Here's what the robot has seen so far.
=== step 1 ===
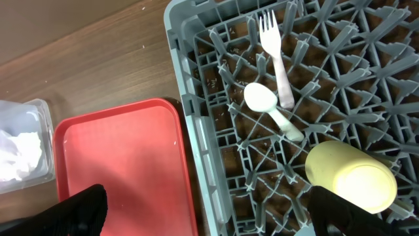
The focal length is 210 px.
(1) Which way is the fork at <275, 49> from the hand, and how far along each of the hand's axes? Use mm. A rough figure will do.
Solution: You'd move 87 millimetres to the right, 38 millimetres up and 216 millimetres forward.
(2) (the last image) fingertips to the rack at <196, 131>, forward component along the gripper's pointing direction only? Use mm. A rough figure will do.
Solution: 178 millimetres in the pointing direction.
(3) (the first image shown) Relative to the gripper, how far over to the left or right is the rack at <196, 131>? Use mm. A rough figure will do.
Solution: Just about 16 millimetres to the left.
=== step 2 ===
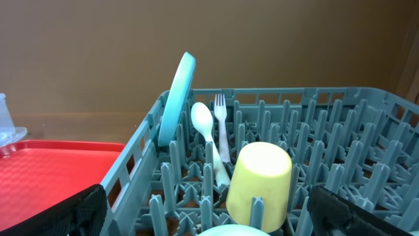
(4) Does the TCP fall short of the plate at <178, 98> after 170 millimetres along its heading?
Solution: Yep.
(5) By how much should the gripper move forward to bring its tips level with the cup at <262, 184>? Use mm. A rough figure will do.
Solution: 97 millimetres from the fingertips.
